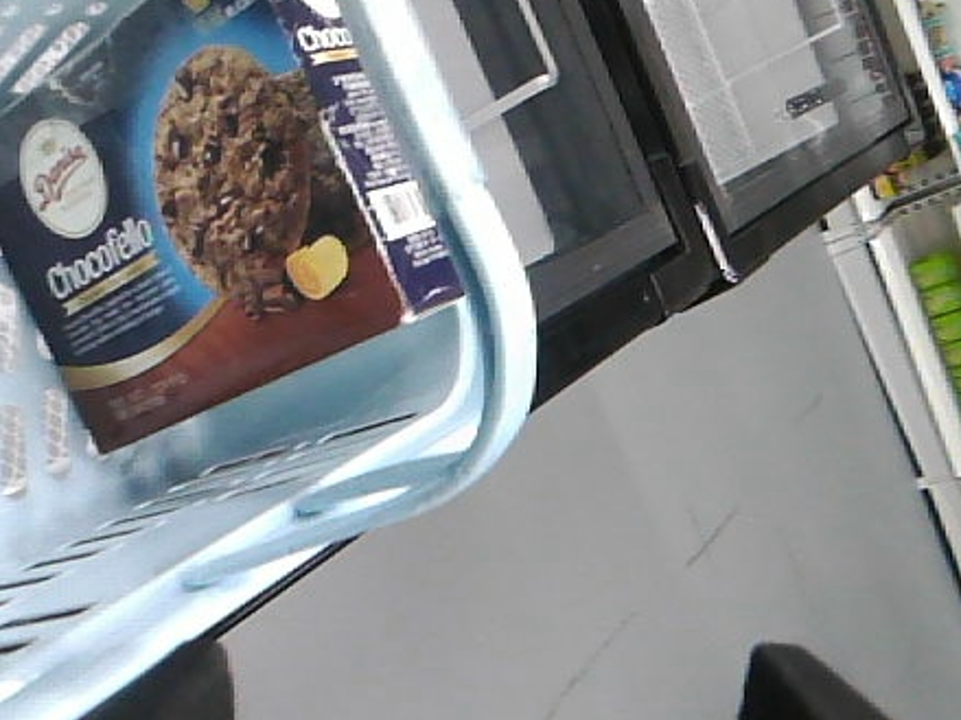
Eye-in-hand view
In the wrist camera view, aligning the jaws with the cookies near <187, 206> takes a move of 9.2 cm left and 1.7 cm up.
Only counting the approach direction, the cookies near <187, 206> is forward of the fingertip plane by 24.0 cm.
